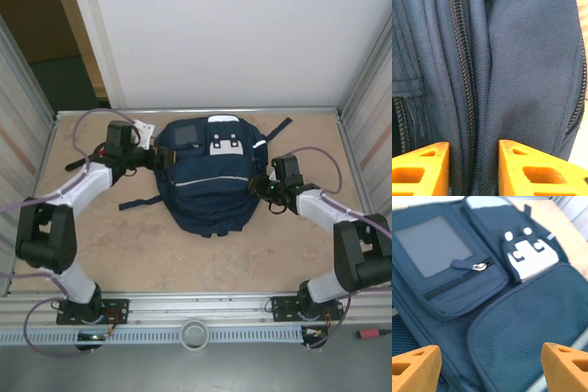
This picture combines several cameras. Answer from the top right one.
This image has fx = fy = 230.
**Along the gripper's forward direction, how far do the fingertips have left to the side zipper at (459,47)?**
0.018 m

